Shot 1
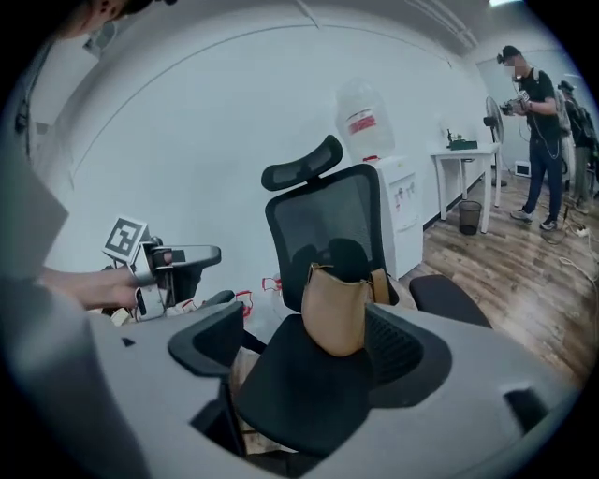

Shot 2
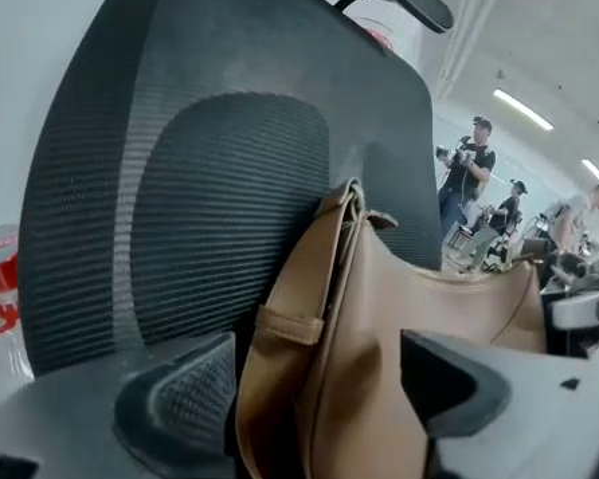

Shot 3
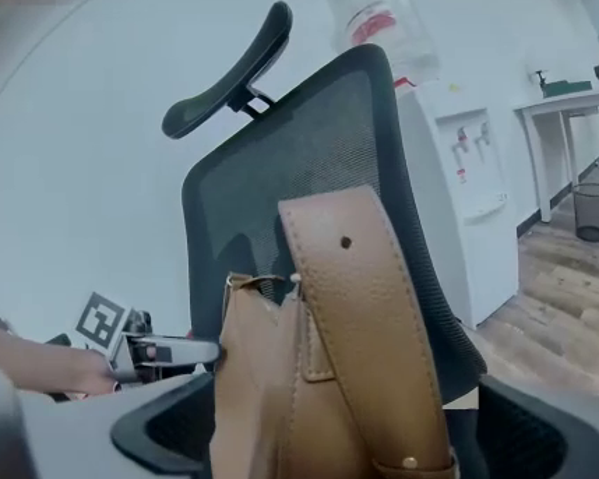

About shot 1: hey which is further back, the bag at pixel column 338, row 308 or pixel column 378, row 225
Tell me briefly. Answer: Probably pixel column 378, row 225.
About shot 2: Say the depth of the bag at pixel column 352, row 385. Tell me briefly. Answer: The bag at pixel column 352, row 385 sits about 3.3 inches away.
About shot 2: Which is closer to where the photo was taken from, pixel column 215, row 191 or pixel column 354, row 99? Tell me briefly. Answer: Pixel column 215, row 191 is nearer the lens.
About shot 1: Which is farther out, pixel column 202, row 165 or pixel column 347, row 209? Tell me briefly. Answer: I think pixel column 202, row 165.
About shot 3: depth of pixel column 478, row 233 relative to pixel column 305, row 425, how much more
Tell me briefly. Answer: Depth difference is 18.0 inches.
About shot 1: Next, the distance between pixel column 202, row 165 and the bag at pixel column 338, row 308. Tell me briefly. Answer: Roughly 39.0 inches.
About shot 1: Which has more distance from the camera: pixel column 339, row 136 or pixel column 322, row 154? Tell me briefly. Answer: I think pixel column 339, row 136.
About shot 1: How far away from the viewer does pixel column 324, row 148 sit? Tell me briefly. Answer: 18.8 inches, roughly.
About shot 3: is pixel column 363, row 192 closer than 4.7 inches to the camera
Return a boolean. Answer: True
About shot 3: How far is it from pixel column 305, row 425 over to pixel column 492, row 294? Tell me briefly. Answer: Around 34.3 inches, point to point.
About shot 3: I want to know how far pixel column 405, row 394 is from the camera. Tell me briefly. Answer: I'd say 2.2 inches.
